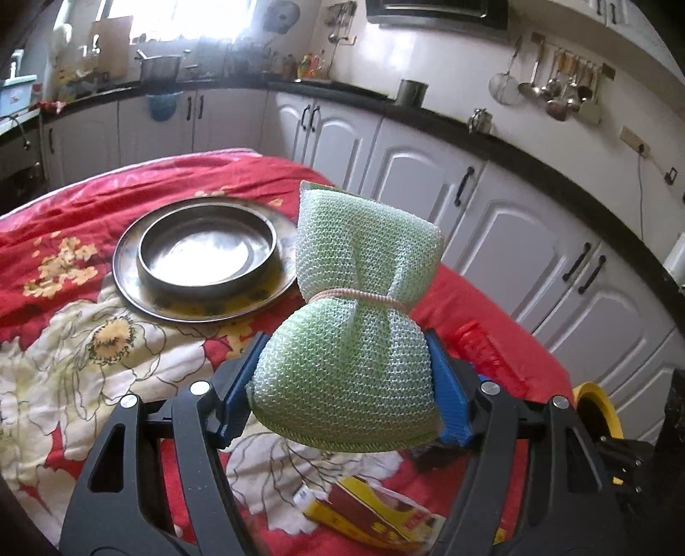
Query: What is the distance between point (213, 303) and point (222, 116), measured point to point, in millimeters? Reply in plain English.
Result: Measured point to point, point (213, 303) and point (222, 116) are 1399 mm apart.
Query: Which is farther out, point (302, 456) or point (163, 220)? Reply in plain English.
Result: Of the two, point (302, 456) and point (163, 220), the farther is point (163, 220).
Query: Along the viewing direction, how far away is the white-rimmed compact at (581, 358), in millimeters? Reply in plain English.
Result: No white-rimmed compact in view, so I can't say.
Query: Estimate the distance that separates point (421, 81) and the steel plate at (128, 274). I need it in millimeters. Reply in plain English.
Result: In the real scene, point (421, 81) and the steel plate at (128, 274) are separated by 1570 mm, point to point.
